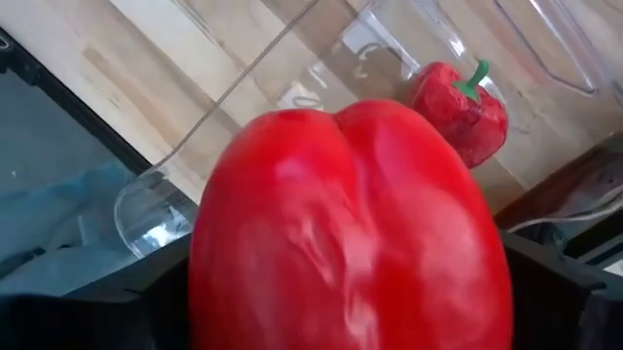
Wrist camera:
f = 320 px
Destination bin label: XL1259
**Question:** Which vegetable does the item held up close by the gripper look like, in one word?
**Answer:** Pepper

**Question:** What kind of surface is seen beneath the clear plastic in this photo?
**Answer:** It is a light-coloured wooden surface.

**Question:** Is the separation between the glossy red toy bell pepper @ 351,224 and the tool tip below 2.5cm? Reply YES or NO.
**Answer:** NO

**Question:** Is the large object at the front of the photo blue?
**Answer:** No, the large object at the front is red.

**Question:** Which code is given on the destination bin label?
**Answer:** The destination bin label gives the code XL1259.

